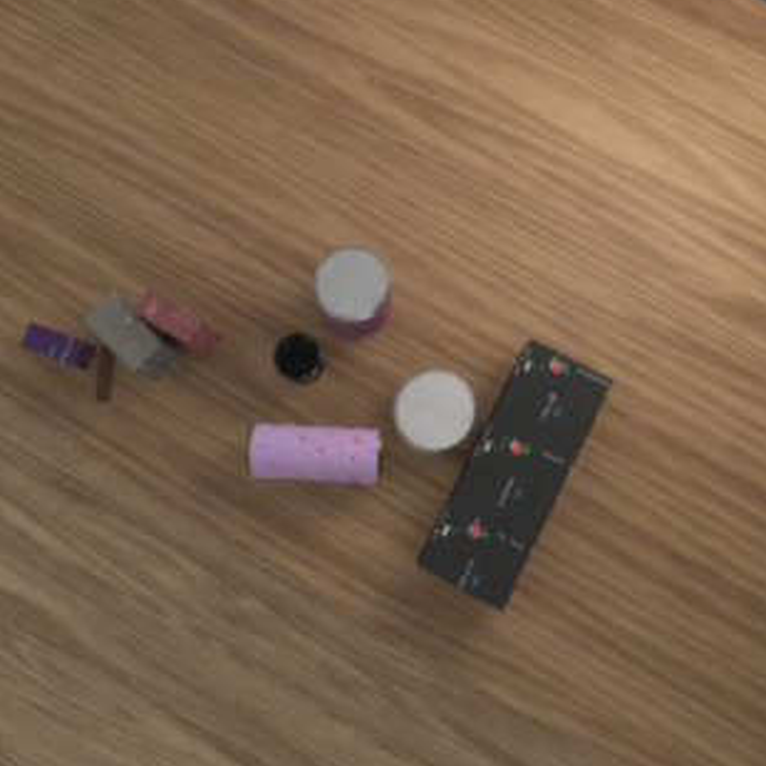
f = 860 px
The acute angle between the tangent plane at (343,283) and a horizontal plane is 0 deg.
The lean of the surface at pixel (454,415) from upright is 90 deg.
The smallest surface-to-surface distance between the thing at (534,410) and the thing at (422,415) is 0.009 meters.
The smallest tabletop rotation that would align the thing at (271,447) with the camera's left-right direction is 3 deg.
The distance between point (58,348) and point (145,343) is 0.118 meters.
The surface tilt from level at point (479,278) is 0 deg.
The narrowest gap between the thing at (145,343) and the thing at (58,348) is 0.019 meters.
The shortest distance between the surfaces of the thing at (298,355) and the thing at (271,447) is 0.042 meters.
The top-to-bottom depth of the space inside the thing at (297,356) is 0.051 meters.
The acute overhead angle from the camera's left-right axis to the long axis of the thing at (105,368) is 87 deg.
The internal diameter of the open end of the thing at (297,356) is 0.045 meters.
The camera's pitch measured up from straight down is 6 deg.
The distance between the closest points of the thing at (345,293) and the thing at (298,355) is 0.024 meters.
